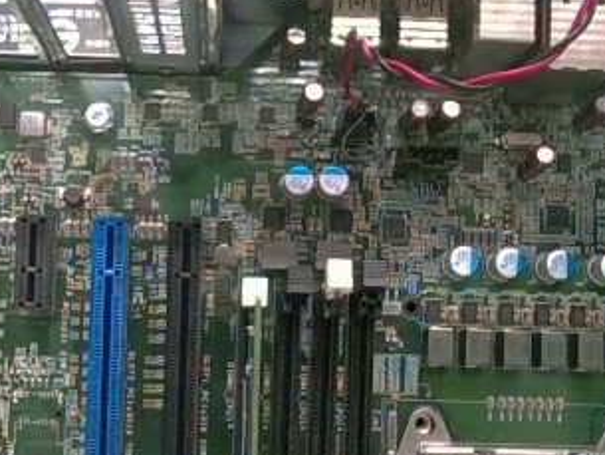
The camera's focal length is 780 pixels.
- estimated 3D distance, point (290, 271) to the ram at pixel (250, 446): 2 in
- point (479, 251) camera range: 9 in
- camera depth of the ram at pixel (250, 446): 8 in
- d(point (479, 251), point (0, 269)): 5 in
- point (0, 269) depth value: 8 in
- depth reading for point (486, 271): 9 in
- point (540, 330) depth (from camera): 9 in
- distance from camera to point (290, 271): 8 in
